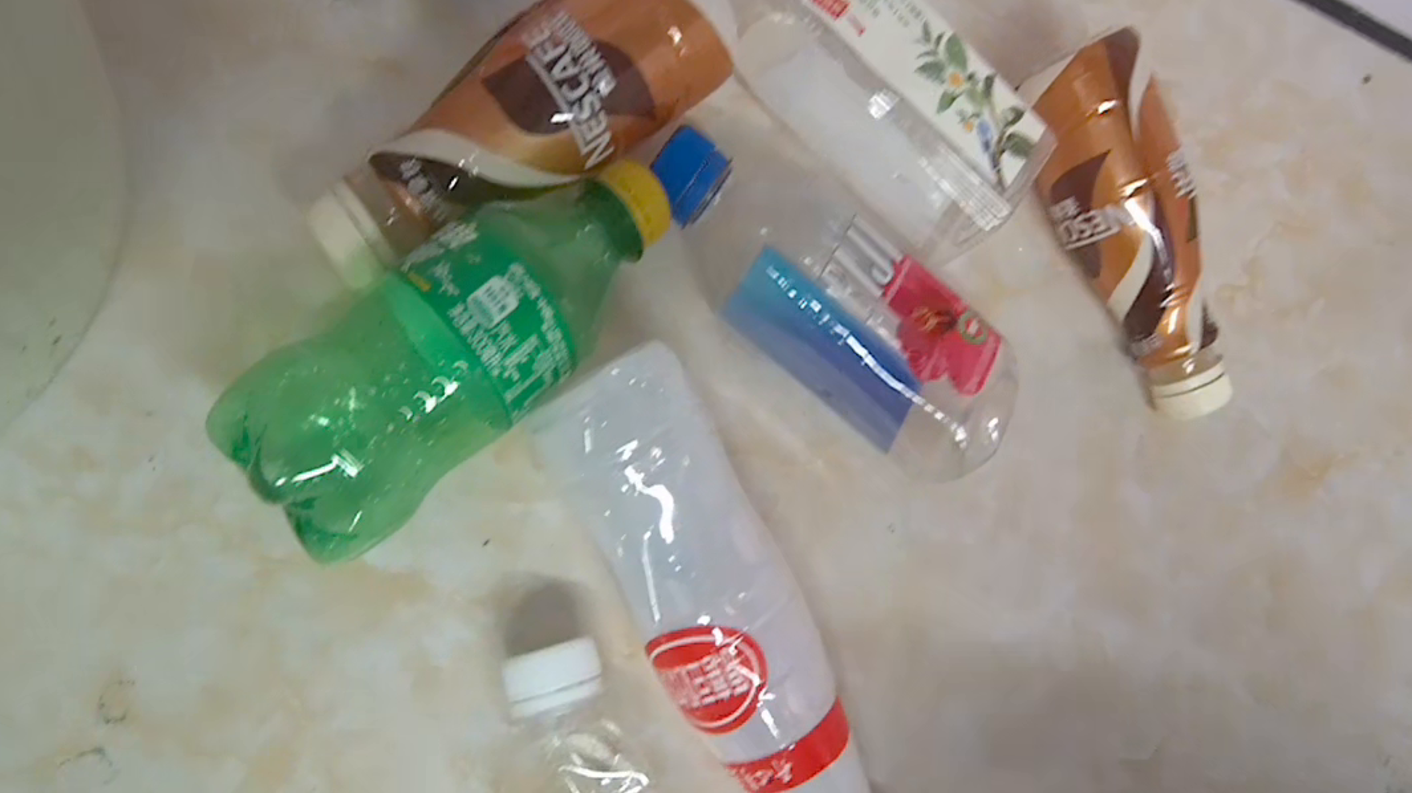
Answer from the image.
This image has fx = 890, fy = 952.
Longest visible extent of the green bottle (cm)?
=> roughly 15.9 cm
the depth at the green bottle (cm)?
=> roughly 25.8 cm
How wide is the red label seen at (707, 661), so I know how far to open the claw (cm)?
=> roughly 3.3 cm
